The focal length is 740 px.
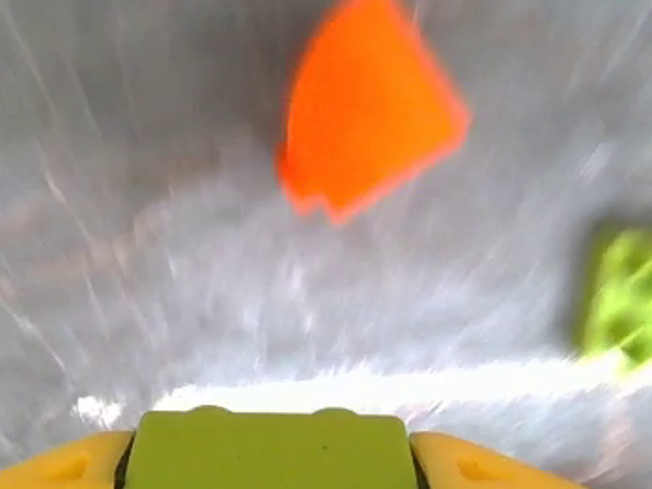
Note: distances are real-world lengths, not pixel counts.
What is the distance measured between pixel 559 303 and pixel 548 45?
0.06m

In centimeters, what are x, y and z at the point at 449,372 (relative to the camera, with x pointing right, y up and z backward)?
(2.9, -3.0, -17.9)

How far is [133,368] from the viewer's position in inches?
6.69

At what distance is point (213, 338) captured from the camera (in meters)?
0.17

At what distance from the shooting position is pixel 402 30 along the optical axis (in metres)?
0.12

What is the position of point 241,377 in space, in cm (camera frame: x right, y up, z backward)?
(-2.0, -3.1, -17.4)

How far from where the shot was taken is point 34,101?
0.495 ft

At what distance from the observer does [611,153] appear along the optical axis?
0.553 ft

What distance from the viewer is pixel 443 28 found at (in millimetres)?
157

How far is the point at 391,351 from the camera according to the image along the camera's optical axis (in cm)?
17.6

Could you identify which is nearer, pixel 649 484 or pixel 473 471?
pixel 473 471

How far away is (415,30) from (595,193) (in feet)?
0.18

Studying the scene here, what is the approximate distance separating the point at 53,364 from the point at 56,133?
5.4cm

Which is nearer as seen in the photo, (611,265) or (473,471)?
(473,471)

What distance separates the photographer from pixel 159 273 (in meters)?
0.17

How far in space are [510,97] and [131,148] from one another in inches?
3.28

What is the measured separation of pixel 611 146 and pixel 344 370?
0.08 metres

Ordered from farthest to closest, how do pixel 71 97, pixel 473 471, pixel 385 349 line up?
pixel 385 349 → pixel 71 97 → pixel 473 471

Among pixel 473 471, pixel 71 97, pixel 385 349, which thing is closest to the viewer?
pixel 473 471

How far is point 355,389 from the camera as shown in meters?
0.18

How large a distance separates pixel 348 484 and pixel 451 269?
0.10 metres

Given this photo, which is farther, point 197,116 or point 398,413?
point 398,413

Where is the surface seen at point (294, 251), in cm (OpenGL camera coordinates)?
(-0.7, -0.1, -16.7)
